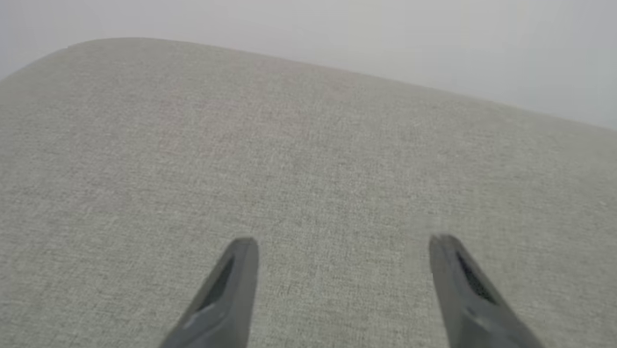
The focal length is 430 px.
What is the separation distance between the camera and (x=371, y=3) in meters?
0.540

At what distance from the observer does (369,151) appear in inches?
11.58

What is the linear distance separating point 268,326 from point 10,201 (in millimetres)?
157

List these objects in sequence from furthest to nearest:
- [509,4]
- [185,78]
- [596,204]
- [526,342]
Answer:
[509,4]
[185,78]
[596,204]
[526,342]

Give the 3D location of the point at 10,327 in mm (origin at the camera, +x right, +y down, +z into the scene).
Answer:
(-121, 62, 180)

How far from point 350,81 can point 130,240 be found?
243mm

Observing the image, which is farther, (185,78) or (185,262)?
(185,78)

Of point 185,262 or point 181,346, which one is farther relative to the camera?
point 185,262

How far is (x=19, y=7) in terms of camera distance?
59.7 cm

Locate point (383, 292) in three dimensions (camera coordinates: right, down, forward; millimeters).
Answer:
(35, 56, 202)

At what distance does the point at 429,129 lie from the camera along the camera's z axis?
0.328 meters

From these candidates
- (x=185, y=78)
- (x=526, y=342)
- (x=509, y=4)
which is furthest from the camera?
(x=509, y=4)

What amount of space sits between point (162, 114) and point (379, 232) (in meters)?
0.182

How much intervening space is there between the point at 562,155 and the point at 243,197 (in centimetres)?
24.1

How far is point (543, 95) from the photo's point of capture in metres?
0.574

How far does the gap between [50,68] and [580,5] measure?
0.579m

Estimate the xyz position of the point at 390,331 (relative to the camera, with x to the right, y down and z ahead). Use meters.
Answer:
(0.035, 0.069, 0.187)

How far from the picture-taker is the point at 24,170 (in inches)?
10.25

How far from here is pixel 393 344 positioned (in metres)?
0.182

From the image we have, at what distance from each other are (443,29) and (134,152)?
42.5 centimetres

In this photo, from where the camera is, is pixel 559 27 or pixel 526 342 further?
pixel 559 27

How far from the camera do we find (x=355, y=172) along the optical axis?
0.898ft

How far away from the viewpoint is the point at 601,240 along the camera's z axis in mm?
240
